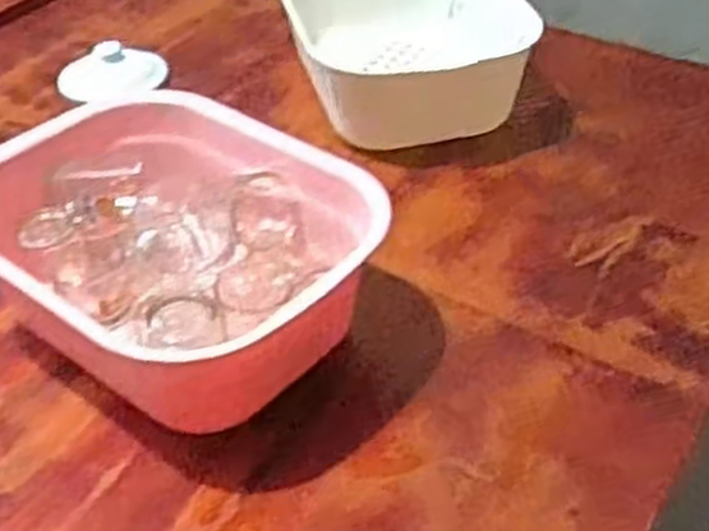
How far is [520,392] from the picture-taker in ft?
2.271

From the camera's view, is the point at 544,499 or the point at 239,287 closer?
the point at 544,499

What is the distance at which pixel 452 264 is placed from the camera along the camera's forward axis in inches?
31.43

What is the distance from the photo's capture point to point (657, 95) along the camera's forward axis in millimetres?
966

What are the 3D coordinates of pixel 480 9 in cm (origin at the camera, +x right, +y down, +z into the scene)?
(13.2, -26.7, 102.6)

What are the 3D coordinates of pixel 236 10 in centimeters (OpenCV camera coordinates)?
(-14.0, -30.3, 116.6)

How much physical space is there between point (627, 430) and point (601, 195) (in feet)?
0.863

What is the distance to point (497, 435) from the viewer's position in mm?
662

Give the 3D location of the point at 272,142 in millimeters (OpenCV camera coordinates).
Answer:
(-62, -93, 740)

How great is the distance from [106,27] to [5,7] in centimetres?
14.2

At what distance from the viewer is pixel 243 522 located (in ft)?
2.008

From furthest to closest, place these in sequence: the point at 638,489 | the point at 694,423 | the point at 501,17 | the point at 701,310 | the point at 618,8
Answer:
1. the point at 618,8
2. the point at 501,17
3. the point at 701,310
4. the point at 694,423
5. the point at 638,489

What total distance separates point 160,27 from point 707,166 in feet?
2.048

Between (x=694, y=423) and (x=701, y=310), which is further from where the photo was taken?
(x=701, y=310)

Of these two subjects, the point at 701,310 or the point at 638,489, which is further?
the point at 701,310

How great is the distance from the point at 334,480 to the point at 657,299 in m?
0.299

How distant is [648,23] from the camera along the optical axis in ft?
6.601

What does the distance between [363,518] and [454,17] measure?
1.977ft

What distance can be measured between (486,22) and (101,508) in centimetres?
64.8

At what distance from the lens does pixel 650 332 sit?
735 millimetres

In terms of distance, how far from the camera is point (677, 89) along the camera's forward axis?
0.959 metres

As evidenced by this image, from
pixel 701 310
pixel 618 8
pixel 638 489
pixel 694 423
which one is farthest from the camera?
pixel 618 8

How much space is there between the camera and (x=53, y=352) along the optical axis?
2.393 ft
